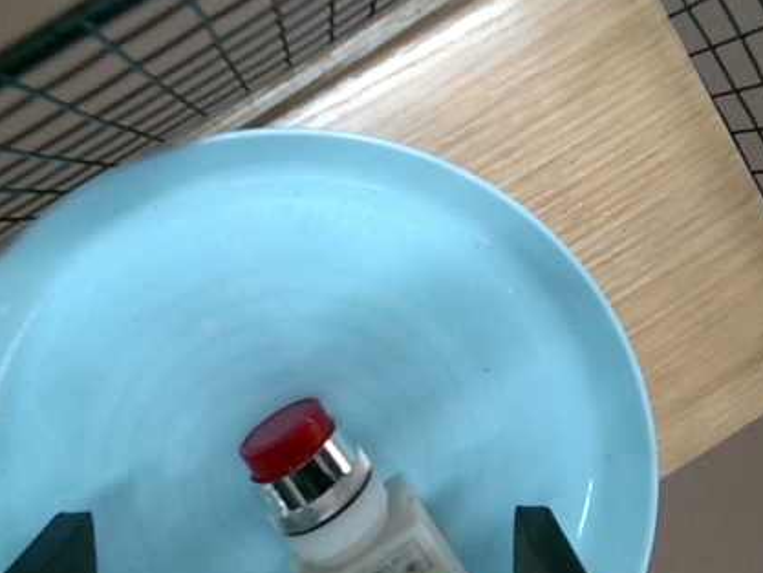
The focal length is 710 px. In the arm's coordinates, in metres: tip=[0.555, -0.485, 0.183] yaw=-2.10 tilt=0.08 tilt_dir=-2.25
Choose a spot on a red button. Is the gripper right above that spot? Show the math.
Red button: at (297, 431)
Going straight down, the gripper lands at: (308, 522)
Error right in the picture ≈ -0.001 m
Error up in the picture ≈ 0.020 m
Picture right, in the arm's axes = (cos(yaw), sin(yaw)) = (cos(-2.10), sin(-2.10)) = (-0.505, -0.863)
Picture up, in the arm's axes = (-sin(yaw), cos(yaw)) = (0.863, -0.505)
Move = error right * picture right + error up * picture up = -0.001 * (-0.505, -0.863) + 0.020 * (0.863, -0.505) = (0.018, -0.009) m
New position = tip + move = (0.555, -0.485) + (0.018, -0.009) = (0.573, -0.494) m
Distance to move = sqrt(0.018^2 + (-0.009)^2) = 0.02012 m
Lined up (within 0.02 m)? 0.02012 >= 0.02, so no
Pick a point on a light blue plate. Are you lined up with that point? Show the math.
Light blue plate: at (235, 275)
Going straight down, the gripper lands at: (308, 522)
Error right in the picture ≈ -0.017 m
Error up in the picture ≈ 0.055 m
Picture right, in the arm's axes = (cos(yaw), sin(yaw)) = (cos(-2.10), sin(-2.10)) = (-0.505, -0.863)
Picture up, in the arm's axes = (-sin(yaw), cos(yaw)) = (0.863, -0.505)
Move = error right * picture right + error up * picture up = -0.017 * (-0.505, -0.863) + 0.055 * (0.863, -0.505) = (0.056, -0.013) m
New position = tip + move = (0.555, -0.485) + (0.056, -0.013) = (0.611, -0.498) m
Distance to move = sqrt(0.056^2 + (-0.013)^2) = 0.057 m
Lined up (within 0.02 m)? 0.057 >= 0.02, so no
